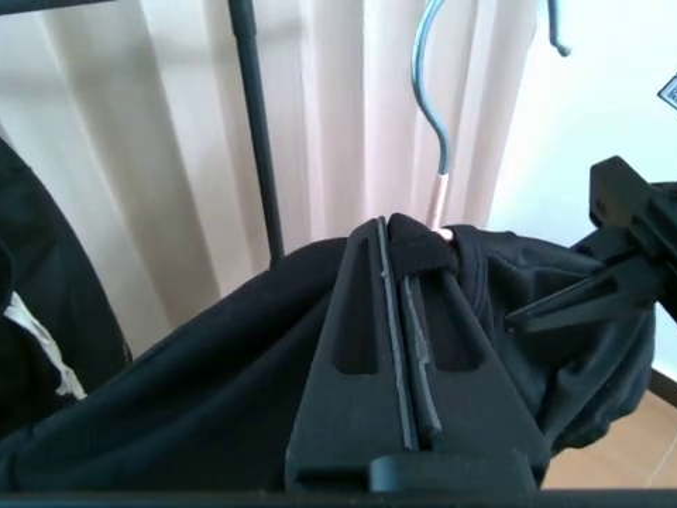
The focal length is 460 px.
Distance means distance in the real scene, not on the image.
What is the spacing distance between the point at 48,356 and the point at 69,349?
80mm

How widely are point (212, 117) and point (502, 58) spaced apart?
0.643 m

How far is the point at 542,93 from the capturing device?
46.28 inches

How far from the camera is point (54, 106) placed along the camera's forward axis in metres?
0.598

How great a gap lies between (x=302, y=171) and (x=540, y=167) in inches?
31.25

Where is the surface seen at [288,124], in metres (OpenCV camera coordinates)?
(-0.087, -0.224, 0.800)

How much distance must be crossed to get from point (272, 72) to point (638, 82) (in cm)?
93.8

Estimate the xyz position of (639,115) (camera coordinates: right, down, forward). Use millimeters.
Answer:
(765, -354, 1132)

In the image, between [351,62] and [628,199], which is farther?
[351,62]

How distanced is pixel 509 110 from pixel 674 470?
1.071 metres

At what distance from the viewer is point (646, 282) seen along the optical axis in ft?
0.853

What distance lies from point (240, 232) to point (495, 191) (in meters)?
0.743

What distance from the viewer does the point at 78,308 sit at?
22.23 inches

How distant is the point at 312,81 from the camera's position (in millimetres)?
788

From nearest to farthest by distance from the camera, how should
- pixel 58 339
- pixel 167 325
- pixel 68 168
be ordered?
pixel 58 339 → pixel 68 168 → pixel 167 325

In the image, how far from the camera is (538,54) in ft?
3.599

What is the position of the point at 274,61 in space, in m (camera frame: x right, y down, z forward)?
(-0.100, -0.302, 0.720)

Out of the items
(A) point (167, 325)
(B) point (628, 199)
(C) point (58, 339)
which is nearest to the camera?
(B) point (628, 199)

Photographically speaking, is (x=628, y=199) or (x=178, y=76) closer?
(x=628, y=199)

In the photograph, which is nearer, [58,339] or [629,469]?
[58,339]

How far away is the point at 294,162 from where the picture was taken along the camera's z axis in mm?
853

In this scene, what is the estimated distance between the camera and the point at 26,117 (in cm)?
59.2

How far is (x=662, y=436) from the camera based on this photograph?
1.284 meters
